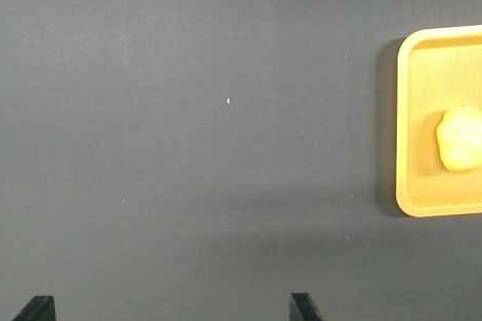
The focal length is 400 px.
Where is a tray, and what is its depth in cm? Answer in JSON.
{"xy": [419, 123], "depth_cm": 58.7}
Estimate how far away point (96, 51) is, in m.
0.581
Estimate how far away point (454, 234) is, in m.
0.622
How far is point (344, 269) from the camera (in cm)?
63.7
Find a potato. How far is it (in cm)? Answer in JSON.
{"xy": [464, 139], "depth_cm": 54.2}
